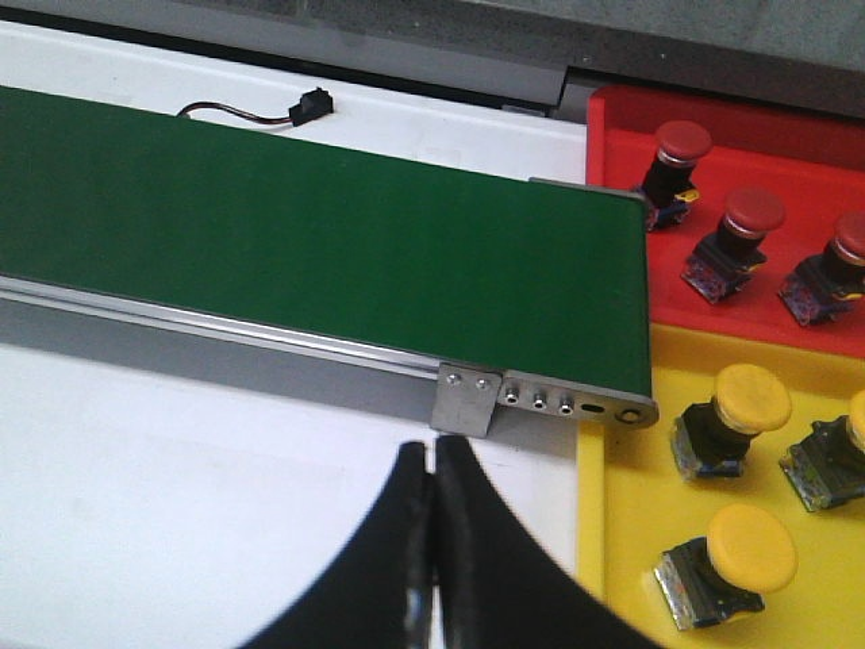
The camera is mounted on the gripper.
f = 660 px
Looking at the image, how far left or right of the fingertips is the yellow button at (752, 550)? Answer in a sentence.
=> That's 13.4 cm to the right.
In this image, is the red button at (683, 138) less than 90 cm from the tips of the fingers? Write 1 for yes and 0 for no.
=> 1
How far to go forward till I'm level with the yellow button at (752, 550)? Tell me briefly.
=> 13.5 cm or so.
